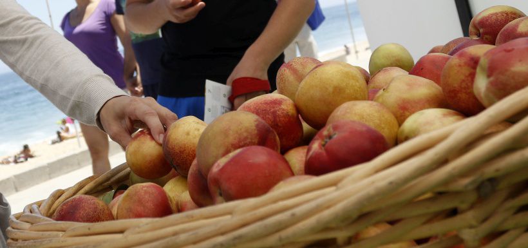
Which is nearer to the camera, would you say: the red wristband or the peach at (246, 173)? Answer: the peach
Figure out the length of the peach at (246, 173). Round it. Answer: about 8 cm
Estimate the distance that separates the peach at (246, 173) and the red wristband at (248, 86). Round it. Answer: about 49 cm
